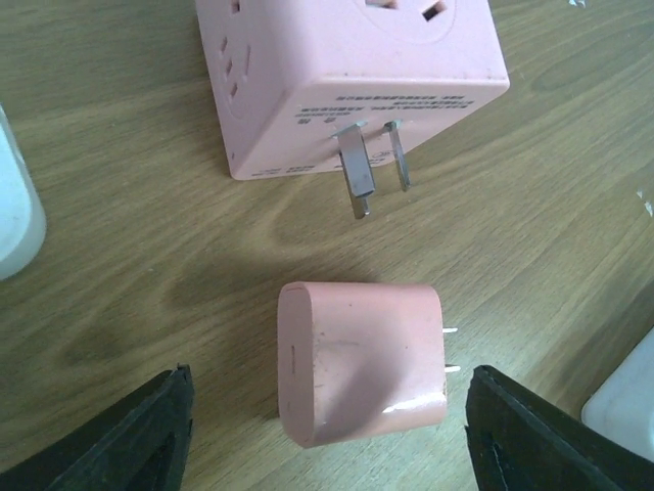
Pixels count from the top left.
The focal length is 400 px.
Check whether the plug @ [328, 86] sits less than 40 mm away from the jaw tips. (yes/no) no
